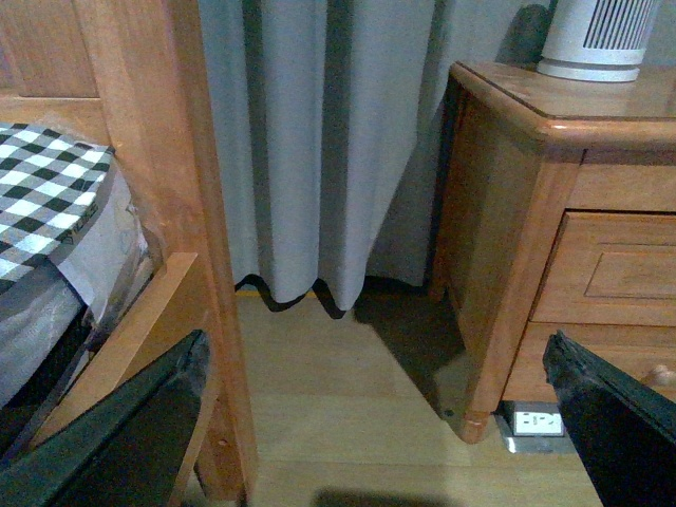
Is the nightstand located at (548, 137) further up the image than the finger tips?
Yes.

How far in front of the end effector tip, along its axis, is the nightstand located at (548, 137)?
31 centimeters.

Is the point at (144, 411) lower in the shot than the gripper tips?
Yes.

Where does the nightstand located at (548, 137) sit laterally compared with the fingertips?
18 centimeters to the right.

